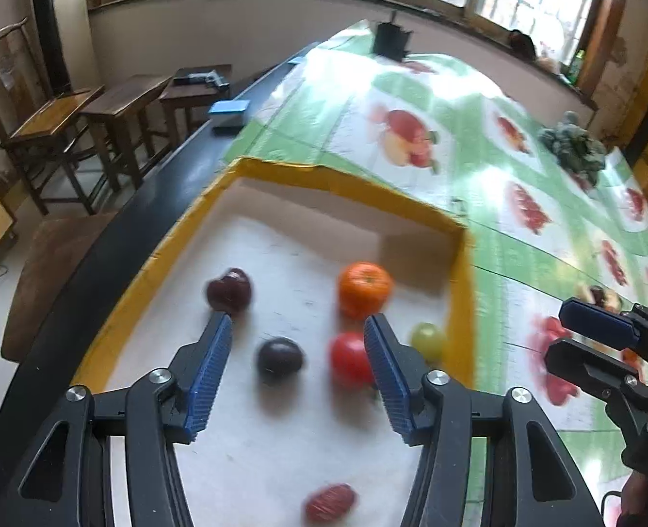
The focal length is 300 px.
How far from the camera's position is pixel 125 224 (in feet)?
0.680

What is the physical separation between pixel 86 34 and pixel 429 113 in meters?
1.775

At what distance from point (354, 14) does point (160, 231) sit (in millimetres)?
1242

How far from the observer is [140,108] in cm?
88.4

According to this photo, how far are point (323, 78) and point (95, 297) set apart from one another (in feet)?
1.084

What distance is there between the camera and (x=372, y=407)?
167mm

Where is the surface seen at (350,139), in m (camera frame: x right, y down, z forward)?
(0.029, -0.124, 0.282)

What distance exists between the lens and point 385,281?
185 millimetres

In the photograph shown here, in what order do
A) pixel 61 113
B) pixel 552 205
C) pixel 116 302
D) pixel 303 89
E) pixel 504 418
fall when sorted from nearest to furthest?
pixel 504 418 < pixel 116 302 < pixel 303 89 < pixel 552 205 < pixel 61 113

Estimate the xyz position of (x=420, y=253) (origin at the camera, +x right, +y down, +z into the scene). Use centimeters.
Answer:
(7.9, -0.8, 23.6)

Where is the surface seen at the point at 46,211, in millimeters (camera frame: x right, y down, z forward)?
(-1358, -238, 978)

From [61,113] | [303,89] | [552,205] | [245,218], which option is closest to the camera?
[245,218]

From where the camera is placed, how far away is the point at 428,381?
78mm

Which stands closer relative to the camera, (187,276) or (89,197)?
(187,276)

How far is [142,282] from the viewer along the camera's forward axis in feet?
0.470

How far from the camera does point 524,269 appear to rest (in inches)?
10.06

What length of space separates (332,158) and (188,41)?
55.79 inches

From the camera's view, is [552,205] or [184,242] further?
[552,205]

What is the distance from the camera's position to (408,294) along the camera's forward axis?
0.215 m

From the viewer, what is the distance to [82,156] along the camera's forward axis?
1201 mm

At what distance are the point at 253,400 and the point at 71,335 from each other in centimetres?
13.8

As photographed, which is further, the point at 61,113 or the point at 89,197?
the point at 89,197

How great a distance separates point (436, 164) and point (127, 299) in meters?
0.321
